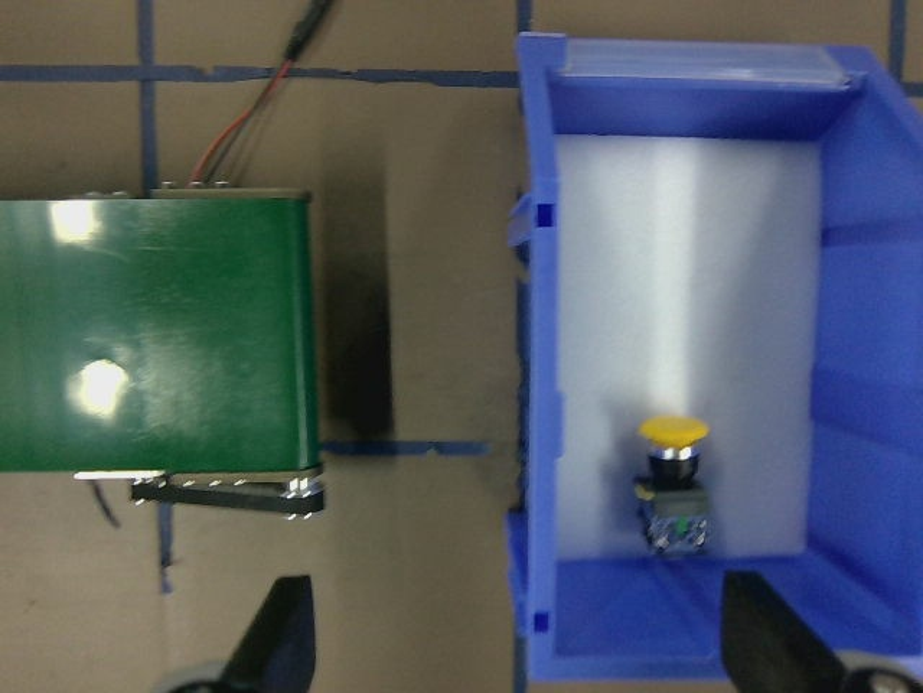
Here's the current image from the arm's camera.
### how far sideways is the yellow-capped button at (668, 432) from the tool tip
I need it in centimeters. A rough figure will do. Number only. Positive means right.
+10

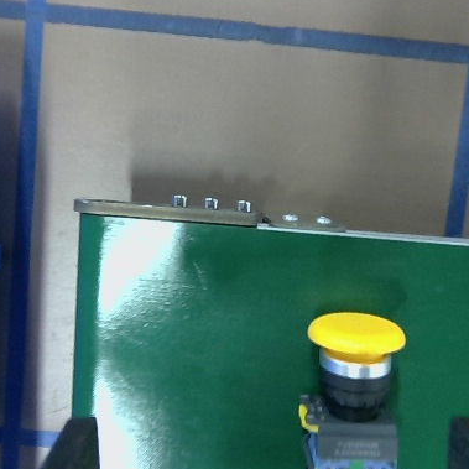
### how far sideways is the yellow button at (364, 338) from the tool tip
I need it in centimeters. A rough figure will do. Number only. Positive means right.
+4

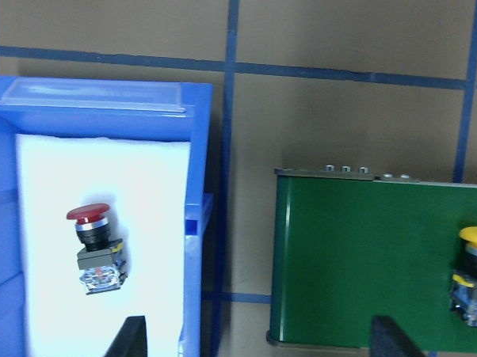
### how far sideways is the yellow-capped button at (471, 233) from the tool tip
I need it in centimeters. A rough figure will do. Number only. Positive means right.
+19

